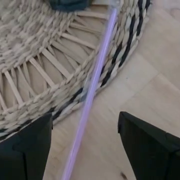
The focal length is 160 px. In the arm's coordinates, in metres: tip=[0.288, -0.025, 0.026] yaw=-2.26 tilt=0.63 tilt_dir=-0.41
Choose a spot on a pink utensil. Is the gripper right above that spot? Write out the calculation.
Pink utensil: pixel (94, 85)
Where the gripper would land: (88, 121)
Offset right in the picture: about 0.006 m
Offset up in the picture: about 0.030 m
Picture right, in the arm's axes = (cos(yaw), sin(yaw)) = (cos(-2.26), sin(-2.26)) = (-0.636, -0.772)
Picture up, in the arm's axes = (-sin(yaw), cos(yaw)) = (0.772, -0.636)
Move = offset right * picture right + offset up * picture up = 0.006 * (-0.636, -0.772) + 0.030 * (0.772, -0.636) = (0.019, -0.024) m
Goal = tip + move = (0.288, -0.025) + (0.019, -0.024) = (0.307, -0.049) m
Length of the move = sqrt(0.019^2 + (-0.024)^2) = 0.031 m
Lined up (within 0.02 m)? 0.031 >= 0.02, so no
